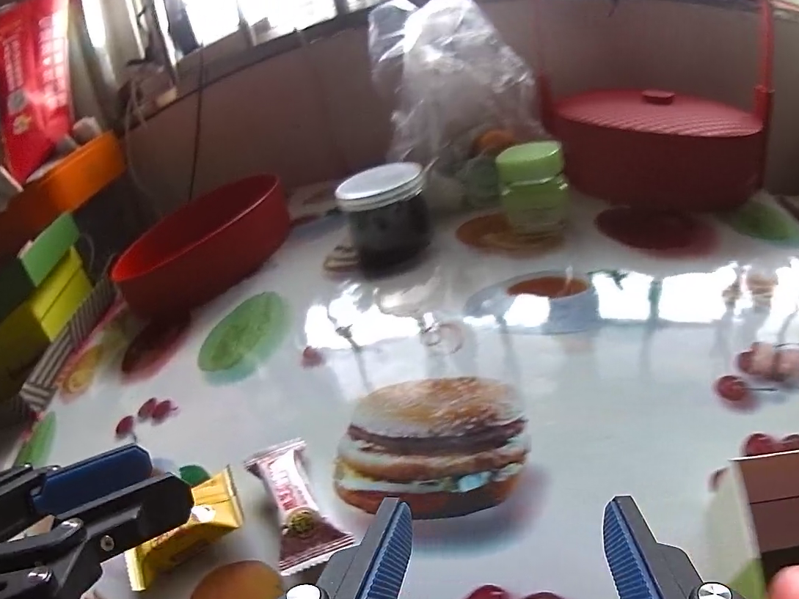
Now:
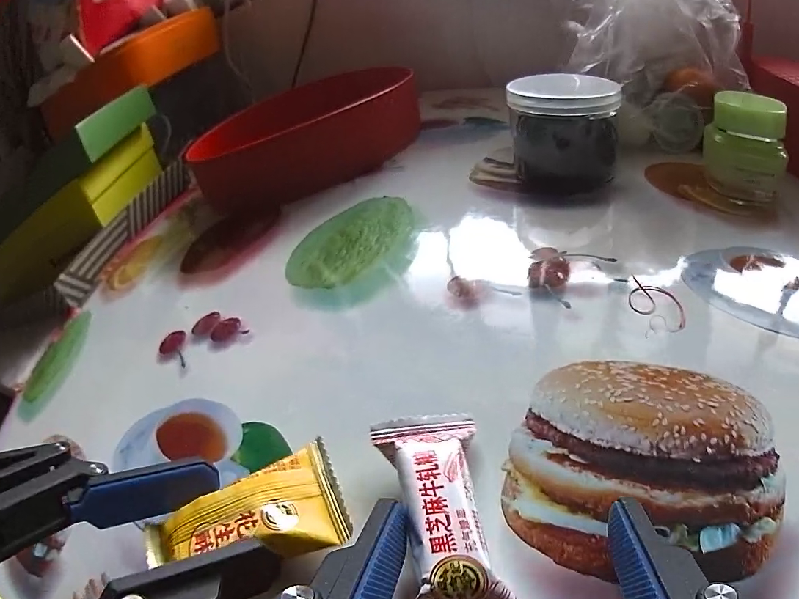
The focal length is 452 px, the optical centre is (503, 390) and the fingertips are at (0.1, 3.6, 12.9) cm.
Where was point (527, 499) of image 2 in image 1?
[349, 478]
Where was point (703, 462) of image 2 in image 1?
[464, 435]
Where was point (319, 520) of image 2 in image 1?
[227, 514]
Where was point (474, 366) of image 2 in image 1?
[321, 402]
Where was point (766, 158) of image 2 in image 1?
[549, 195]
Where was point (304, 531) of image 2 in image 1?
[217, 521]
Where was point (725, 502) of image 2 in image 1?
[479, 458]
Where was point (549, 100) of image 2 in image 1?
[363, 198]
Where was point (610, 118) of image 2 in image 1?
[416, 197]
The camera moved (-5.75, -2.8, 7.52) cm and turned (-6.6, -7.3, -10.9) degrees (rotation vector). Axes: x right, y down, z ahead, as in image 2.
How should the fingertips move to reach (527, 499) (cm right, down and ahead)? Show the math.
In image 1: (349, 478)
Lens distortion: too large to triangulate
Depth: about 13.5 cm
Right of the camera = (x - centre x) * depth / focal length = (527 - 503) * 13.5 / 452 = 0.7 cm
Down from the camera = (y - centre y) * depth / focal length = (499 - 390) * 13.5 / 452 = 3.3 cm
From the fingertips = (right, down, depth) - fingertips = (0.7, 3.3, 13.5) - (0.1, 3.6, 12.9) = (0.6, -0.3, 0.6) cm
Would the fingertips close on that exact spot? maybe
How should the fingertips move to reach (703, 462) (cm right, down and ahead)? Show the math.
In image 1: (464, 435)
Lens distortion: too large to triangulate
Depth: about 13.6 cm
Right of the camera: about 6.5 cm
Down from the camera: about 2.3 cm
From the fingertips = (right, down, depth) - fingertips = (6.5, 2.3, 13.6) - (0.1, 3.6, 12.9) = (6.4, -1.3, 0.7) cm
Would the fingertips close on that exact spot? no
